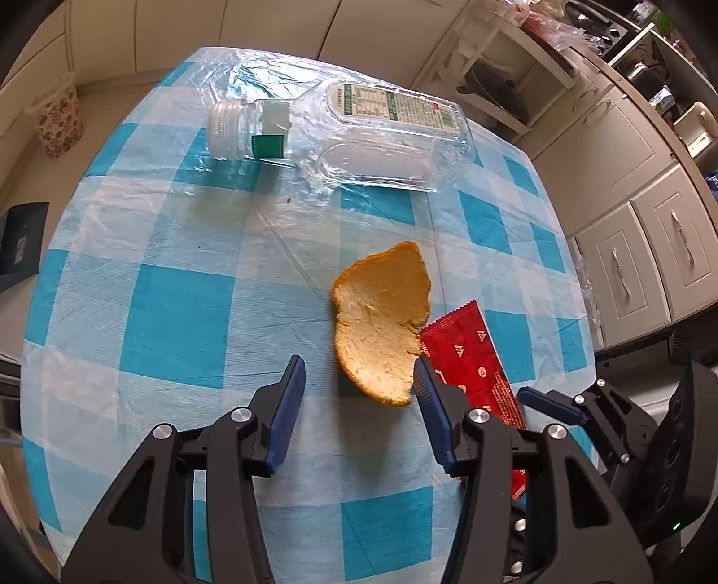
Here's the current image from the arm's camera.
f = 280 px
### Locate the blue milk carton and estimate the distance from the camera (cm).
I can't find the blue milk carton in this picture.

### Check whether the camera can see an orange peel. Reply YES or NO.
YES.

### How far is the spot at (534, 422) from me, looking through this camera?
Somewhere near 16.8 cm.

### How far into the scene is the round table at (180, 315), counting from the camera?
Roughly 11.3 cm.

